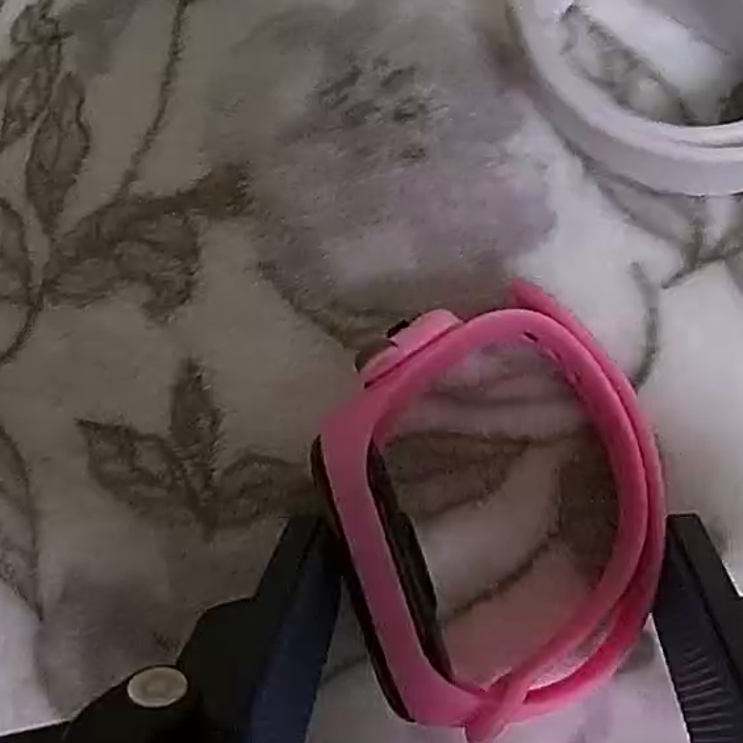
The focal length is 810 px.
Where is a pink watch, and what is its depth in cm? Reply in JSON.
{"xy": [392, 584], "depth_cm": 10.4}
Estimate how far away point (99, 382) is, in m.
0.140
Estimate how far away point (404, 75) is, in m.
0.152
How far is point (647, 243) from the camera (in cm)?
13.9
